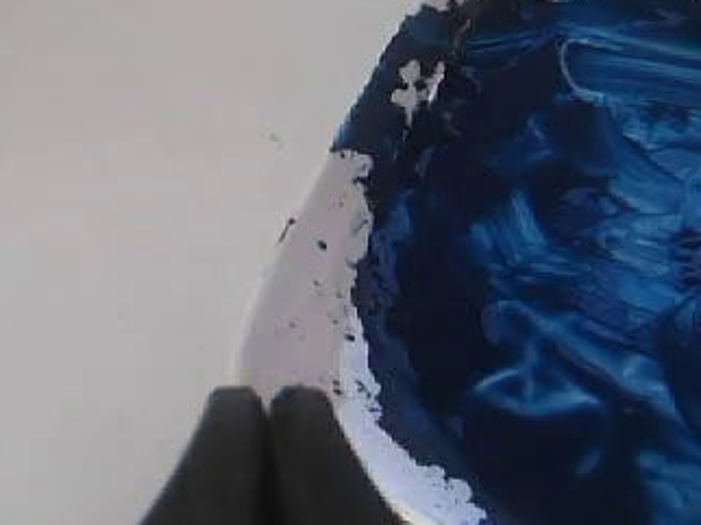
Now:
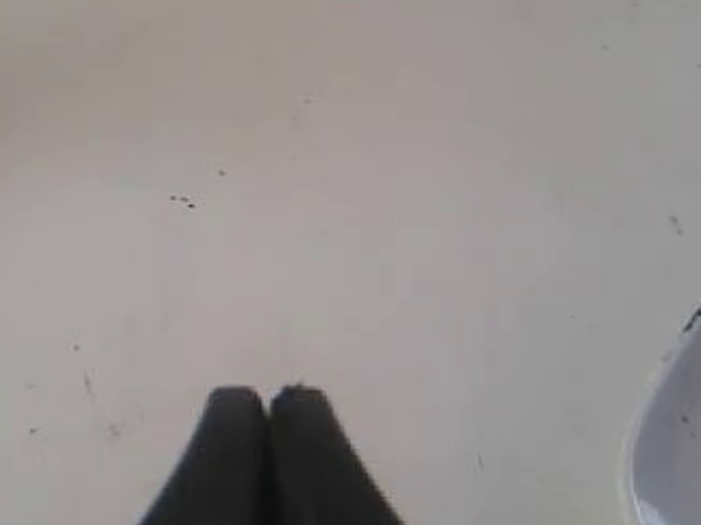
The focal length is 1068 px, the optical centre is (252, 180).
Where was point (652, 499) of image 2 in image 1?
hidden
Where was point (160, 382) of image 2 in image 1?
out of view
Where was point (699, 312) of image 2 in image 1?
[291, 221]
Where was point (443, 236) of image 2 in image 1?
[57, 208]
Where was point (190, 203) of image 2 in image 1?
out of view
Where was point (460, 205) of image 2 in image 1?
[71, 173]
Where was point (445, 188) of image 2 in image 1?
[54, 159]
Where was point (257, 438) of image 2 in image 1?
on the gripper
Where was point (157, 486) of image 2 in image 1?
out of view
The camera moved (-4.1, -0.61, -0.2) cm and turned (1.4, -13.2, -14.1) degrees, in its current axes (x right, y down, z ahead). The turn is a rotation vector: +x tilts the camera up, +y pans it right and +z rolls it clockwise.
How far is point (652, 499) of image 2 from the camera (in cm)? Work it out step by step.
Same point in image 1: hidden, so can't triangulate
Depth by eye ≈ 24.2 cm
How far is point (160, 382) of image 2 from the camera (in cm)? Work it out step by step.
Same point in image 1: out of view, so can't triangulate
Depth by eye ≈ 27.7 cm
